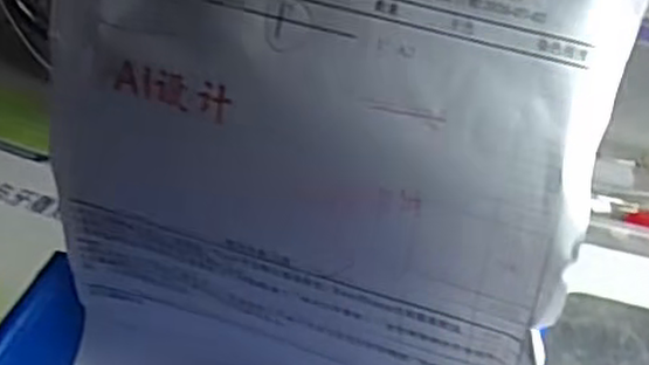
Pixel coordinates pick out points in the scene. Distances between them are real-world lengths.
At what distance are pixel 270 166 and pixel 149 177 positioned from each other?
0.124ft

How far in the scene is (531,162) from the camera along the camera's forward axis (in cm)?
19.9

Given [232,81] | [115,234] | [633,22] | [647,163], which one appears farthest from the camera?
[647,163]

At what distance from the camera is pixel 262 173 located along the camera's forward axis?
22.6 centimetres

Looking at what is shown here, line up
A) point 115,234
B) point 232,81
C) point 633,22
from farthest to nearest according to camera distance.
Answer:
point 115,234
point 232,81
point 633,22

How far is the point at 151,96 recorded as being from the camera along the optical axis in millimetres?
232

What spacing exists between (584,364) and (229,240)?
9.19 inches

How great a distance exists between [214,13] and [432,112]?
6.0cm

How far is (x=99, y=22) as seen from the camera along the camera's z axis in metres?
0.232

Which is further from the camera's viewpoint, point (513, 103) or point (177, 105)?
point (177, 105)

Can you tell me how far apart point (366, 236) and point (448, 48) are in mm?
51

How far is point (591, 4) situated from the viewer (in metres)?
0.195

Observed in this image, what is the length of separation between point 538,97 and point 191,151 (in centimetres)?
9.2

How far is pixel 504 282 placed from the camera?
20.9cm

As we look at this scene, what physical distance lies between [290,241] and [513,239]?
0.061 m

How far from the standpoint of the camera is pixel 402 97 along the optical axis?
208 mm

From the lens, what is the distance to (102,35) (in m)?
0.233

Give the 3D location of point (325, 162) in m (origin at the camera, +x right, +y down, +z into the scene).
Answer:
(0.000, -0.005, 0.218)

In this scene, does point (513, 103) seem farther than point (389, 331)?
No

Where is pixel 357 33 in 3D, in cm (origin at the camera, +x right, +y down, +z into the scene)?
(0.8, -3.6, 21.0)

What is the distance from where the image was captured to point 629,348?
0.413 meters

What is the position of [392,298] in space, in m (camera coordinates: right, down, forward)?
(0.018, 0.031, 0.227)

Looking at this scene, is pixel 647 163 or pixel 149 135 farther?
pixel 647 163
